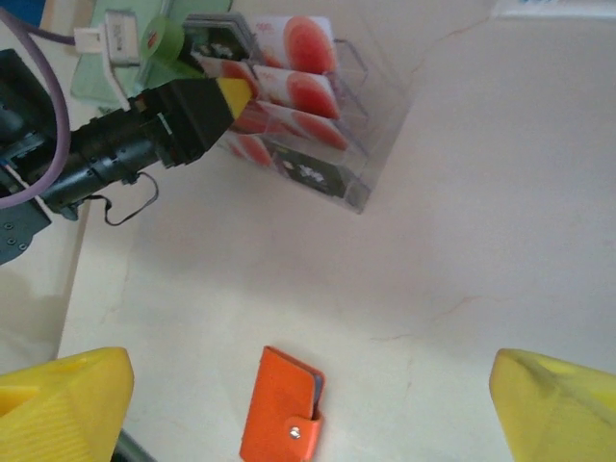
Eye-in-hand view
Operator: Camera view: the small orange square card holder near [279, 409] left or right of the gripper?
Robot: It's left for the small orange square card holder near [279, 409].
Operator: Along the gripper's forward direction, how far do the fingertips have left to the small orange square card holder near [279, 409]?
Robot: The small orange square card holder near [279, 409]: 15.4cm.
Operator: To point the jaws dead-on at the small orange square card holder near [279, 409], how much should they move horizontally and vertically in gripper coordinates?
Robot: The alignment correction needed for the small orange square card holder near [279, 409] in the end effector's frame is 2.6cm to the left and 21.4cm down.
